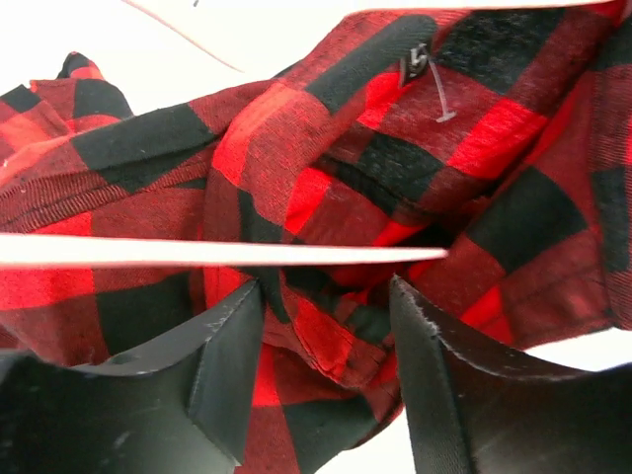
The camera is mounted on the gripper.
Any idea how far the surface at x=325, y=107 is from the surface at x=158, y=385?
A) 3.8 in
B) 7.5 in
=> A)
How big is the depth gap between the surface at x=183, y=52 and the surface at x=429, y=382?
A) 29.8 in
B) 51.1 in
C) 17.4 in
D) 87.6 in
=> C)
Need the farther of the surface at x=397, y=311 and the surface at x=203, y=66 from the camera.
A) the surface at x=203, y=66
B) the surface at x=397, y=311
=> A)
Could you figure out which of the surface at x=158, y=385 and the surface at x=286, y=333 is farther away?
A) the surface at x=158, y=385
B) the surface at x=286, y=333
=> B)
